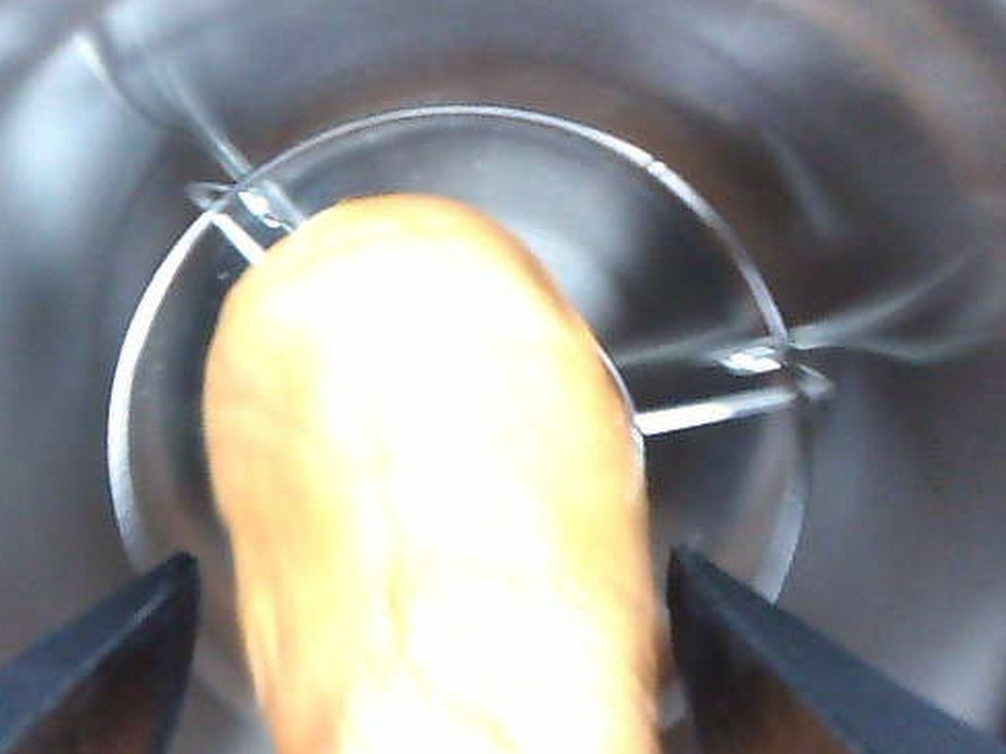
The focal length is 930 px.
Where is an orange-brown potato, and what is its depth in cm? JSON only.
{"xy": [426, 455], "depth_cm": 10.3}
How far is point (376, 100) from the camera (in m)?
0.191
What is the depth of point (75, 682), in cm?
8.8
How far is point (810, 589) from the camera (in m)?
0.172
